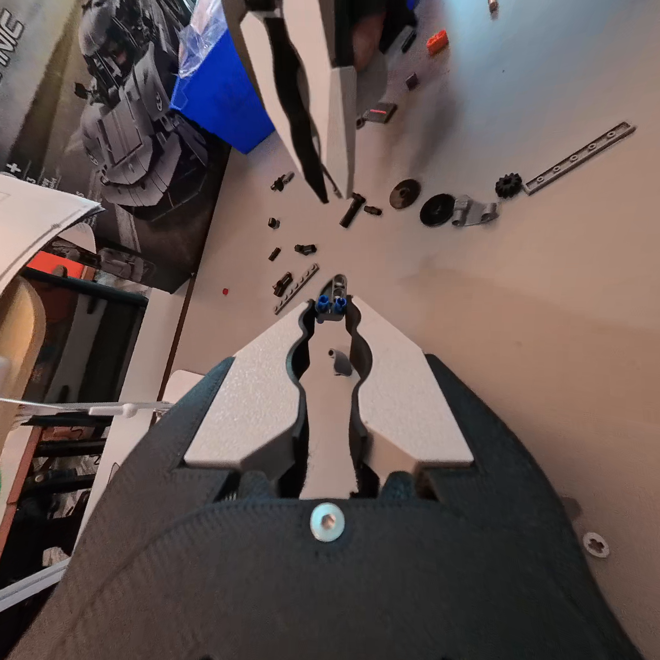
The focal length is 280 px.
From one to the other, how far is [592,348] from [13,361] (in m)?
0.34

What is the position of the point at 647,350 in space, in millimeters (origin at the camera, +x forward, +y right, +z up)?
(117, 135, -9)

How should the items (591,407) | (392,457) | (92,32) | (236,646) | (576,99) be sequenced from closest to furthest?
(236,646) → (392,457) → (591,407) → (576,99) → (92,32)

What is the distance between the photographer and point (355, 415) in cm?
7.3

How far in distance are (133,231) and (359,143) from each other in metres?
0.31

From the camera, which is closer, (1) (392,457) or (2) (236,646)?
(2) (236,646)

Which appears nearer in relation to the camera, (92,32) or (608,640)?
(608,640)

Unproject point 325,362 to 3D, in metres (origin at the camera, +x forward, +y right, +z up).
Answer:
(0.224, -0.004, -0.027)

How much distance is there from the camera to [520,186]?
163 mm

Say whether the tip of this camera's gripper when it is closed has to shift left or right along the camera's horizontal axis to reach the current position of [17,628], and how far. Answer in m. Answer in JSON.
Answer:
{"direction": "left", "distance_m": 1.449}

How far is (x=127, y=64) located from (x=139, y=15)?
0.07 metres

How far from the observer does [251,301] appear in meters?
0.31

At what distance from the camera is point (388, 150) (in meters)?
0.24

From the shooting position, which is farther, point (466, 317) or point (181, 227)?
point (181, 227)

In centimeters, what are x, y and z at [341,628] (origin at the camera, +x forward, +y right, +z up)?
(3.8, 0.2, -4.1)

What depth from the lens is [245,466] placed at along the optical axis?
6.2cm

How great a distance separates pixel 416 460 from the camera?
63mm

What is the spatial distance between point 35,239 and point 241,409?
25.3cm

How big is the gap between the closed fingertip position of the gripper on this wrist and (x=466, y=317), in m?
0.08

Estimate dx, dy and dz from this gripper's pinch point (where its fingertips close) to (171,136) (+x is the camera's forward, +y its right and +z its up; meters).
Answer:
(0.240, -0.225, 0.258)

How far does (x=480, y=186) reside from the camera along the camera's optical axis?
0.18 metres

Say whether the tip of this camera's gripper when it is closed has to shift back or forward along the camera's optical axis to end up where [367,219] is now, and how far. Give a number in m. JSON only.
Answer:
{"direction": "forward", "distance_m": 0.083}

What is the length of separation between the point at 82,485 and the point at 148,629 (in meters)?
2.19

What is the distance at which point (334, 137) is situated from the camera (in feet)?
0.51

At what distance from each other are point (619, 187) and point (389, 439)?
0.576ft

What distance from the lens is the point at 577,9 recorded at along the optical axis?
0.17m

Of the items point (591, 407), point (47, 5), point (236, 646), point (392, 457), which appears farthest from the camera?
point (47, 5)
